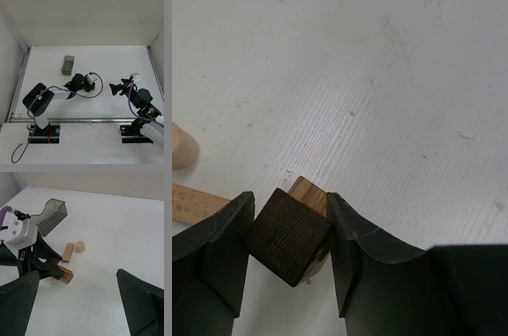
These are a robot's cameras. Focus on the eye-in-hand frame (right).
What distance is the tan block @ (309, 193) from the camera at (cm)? 17.7 cm
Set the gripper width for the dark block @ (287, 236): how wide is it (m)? 0.030 m
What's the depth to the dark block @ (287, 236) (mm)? 115 mm
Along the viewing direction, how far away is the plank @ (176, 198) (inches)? 8.0 in
